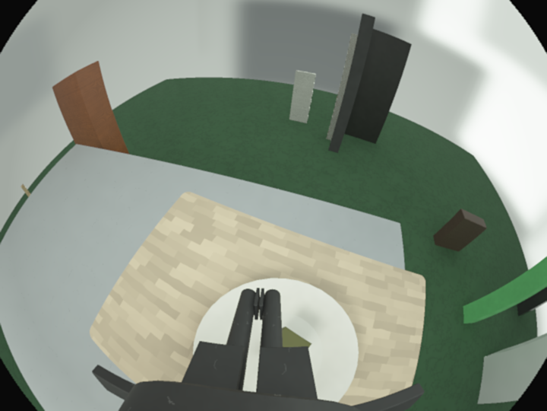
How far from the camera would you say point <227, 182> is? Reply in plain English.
I'd say 459 millimetres.
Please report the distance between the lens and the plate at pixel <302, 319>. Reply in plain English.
Approximately 274 millimetres.
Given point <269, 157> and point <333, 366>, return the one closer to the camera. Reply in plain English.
point <333, 366>
